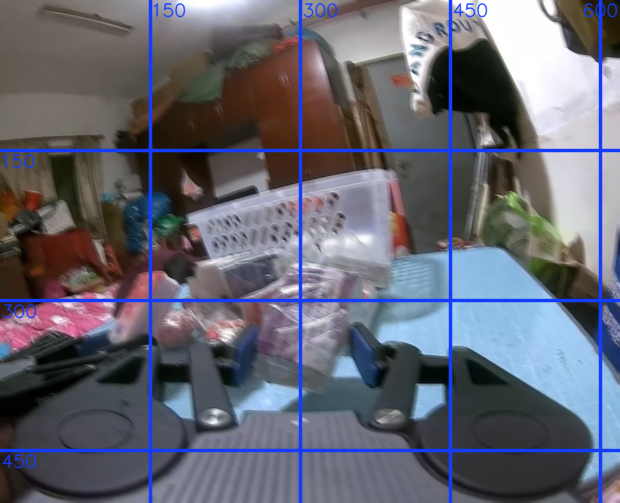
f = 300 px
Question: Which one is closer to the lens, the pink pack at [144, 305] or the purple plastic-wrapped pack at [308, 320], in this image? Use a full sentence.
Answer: Between the purple plastic-wrapped pack at [308, 320] and the pink pack at [144, 305], the nearer to the camera turns out to be the purple plastic-wrapped pack.

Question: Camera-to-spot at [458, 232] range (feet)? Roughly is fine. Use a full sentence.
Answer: In this image, the depth of the spot at [458, 232] is roughly 8 ft.

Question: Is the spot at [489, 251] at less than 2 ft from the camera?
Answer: Yes.

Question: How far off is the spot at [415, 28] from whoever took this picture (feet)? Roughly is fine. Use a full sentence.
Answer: The spot at [415, 28] lies at roughly 3 ft from the camera.

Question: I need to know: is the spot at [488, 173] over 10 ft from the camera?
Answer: No.

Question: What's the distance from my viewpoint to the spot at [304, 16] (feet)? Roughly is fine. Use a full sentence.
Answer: The photo places the spot at [304, 16] at a depth of 8 ft.

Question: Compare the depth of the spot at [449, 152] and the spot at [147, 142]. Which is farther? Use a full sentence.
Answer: Comparing the spot at [449, 152] with the spot at [147, 142], the object at greater depth is the spot at [147, 142].

